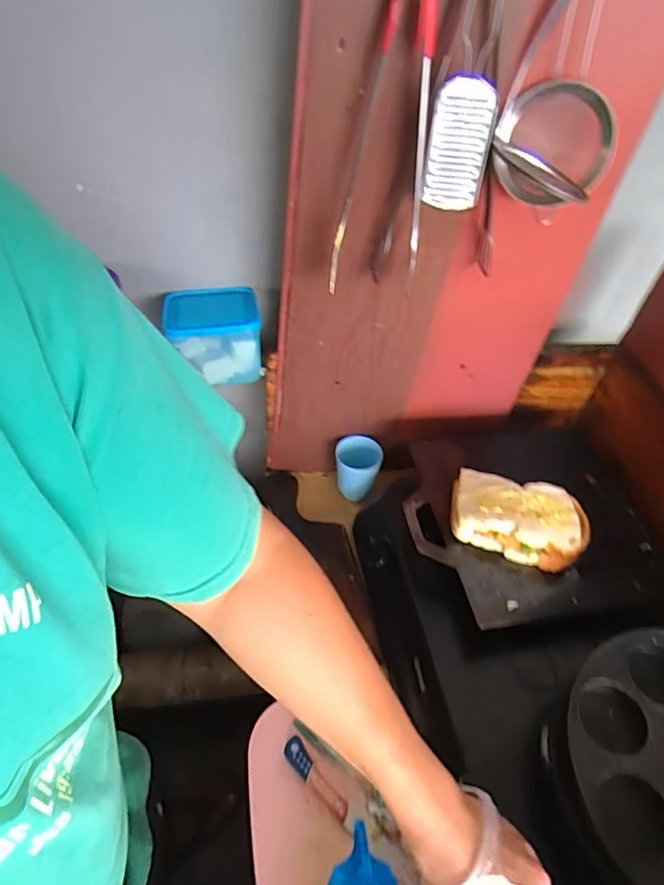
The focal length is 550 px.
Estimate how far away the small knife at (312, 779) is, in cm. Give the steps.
Edges: (287, 741), (345, 820)
True span parallel to the image plane ≈ 11.4 cm
Span in the image = sqrt((345 - 287)^2 + (820 - 741)^2) = 98 px
Depth = focal length * true span / span in the image = 550 * 11.4 / 98 = 64.0 cm
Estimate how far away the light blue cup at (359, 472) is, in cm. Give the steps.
Edges: (358, 434), (358, 502)
True span parallel to the image plane ≈ 11.4 cm
Span in the image = 502 - 434 = 68 px
Depth = focal length * true span / span in the image = 550 * 11.4 / 68 = 92.2 cm
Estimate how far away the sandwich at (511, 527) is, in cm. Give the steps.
Edges: (451, 502), (590, 539)
True span parallel to the image plane ≈ 18.9 cm
Span in the image = sqrt((590 - 451)^2 + (539 - 502)^2) = 144 px
Depth = focal length * true span / span in the image = 550 * 18.9 / 144 = 72.2 cm
